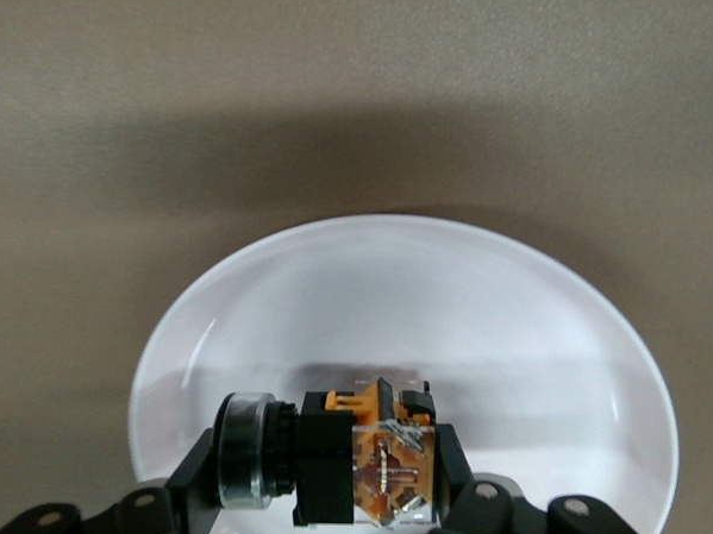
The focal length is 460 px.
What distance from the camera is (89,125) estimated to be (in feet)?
0.490

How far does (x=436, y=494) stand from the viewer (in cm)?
13.4

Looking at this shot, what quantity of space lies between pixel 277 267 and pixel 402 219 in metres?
0.045

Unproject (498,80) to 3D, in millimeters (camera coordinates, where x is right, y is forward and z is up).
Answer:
(40, 132, 53)

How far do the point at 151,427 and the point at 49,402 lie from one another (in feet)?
0.187

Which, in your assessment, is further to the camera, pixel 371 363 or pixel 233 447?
pixel 371 363

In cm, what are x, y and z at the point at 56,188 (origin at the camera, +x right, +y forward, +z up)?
(-10.3, 15.8, 2.7)

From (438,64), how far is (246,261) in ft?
0.265

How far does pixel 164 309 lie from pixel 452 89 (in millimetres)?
124

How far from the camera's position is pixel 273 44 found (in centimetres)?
13.5

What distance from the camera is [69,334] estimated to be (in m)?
0.176

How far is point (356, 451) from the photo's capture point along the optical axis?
13.0cm

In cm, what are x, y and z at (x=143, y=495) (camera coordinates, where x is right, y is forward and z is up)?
(-5.2, 11.0, -5.5)

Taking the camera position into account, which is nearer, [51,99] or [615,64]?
[615,64]

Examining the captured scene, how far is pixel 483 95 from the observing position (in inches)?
5.25

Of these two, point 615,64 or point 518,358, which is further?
point 518,358

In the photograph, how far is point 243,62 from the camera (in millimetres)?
138

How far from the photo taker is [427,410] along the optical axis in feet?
0.453

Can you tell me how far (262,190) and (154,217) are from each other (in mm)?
40

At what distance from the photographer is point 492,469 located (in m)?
0.170

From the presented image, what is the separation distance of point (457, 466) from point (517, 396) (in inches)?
1.83
